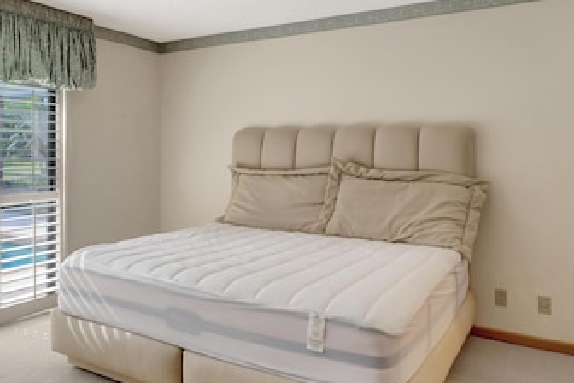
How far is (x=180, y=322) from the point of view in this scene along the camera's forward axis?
99.1 inches

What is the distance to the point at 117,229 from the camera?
4574 mm

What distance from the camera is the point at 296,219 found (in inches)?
158

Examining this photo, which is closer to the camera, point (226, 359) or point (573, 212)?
point (226, 359)

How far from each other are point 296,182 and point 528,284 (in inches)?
66.6

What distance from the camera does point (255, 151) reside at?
445 cm

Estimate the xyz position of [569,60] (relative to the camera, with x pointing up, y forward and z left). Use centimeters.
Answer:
(86, 351, -177)

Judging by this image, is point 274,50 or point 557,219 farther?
point 274,50

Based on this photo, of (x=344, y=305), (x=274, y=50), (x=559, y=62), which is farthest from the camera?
(x=274, y=50)

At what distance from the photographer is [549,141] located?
11.8 feet

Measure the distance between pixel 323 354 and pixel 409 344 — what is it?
1.16 ft

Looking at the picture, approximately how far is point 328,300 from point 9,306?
2.67 m

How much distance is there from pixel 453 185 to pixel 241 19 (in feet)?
6.92

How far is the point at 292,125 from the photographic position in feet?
14.5

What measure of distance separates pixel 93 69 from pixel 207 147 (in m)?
1.33

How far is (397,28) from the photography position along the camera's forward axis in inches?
156

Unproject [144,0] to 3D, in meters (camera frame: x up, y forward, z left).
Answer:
(1.41, 3.51, 1.05)

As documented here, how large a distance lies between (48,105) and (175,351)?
242 cm

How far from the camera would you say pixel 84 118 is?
4146mm

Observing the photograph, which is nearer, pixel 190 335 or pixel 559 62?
pixel 190 335

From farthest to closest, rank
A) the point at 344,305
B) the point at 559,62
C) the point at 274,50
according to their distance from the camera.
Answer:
the point at 274,50, the point at 559,62, the point at 344,305

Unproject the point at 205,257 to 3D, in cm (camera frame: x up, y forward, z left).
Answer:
(-37, 293, 48)

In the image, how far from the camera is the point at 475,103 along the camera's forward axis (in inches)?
149
